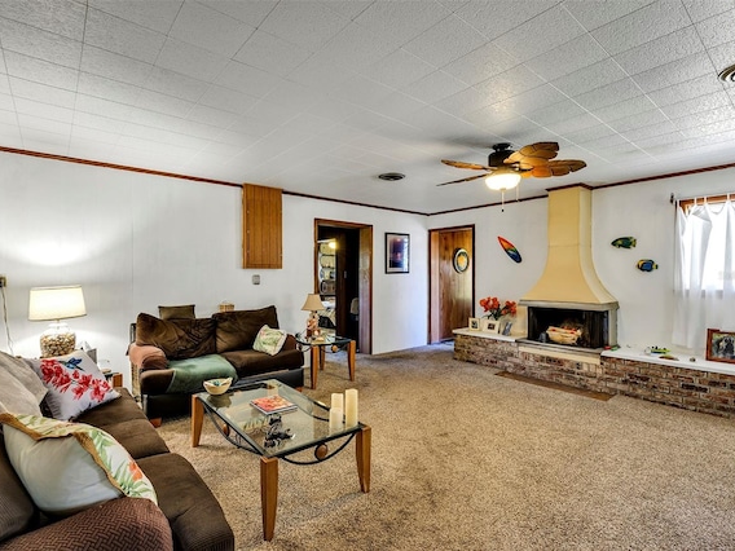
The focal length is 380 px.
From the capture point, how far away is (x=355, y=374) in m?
4.94

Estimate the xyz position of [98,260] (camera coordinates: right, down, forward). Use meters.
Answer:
(-2.80, -0.16, 3.83)

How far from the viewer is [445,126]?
2935 mm

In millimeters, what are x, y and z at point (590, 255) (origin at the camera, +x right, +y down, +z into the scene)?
(2890, -262, 5088)

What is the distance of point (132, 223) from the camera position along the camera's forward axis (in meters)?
4.04

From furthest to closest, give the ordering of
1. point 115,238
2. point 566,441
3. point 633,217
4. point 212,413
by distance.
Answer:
point 633,217 > point 115,238 > point 566,441 > point 212,413

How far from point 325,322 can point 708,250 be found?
5861 mm

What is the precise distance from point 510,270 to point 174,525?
551 centimetres

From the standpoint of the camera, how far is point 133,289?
4.04 m

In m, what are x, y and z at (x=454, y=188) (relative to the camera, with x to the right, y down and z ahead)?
(1.12, -1.14, 5.00)

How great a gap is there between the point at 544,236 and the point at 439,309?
8.01 ft

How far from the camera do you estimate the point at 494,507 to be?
2208mm

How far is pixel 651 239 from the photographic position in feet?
15.2

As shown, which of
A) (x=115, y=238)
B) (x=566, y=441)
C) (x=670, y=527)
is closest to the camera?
(x=670, y=527)

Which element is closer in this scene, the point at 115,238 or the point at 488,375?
the point at 115,238

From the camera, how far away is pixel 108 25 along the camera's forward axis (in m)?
1.71

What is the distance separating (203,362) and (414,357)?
133 inches

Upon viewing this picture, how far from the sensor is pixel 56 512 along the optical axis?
1.07 metres

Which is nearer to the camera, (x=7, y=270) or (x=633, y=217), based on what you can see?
(x=7, y=270)

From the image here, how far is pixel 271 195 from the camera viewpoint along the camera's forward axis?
196 inches

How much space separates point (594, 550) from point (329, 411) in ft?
5.03

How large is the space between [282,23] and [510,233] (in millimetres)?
4933

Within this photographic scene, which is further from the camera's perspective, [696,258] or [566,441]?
[696,258]
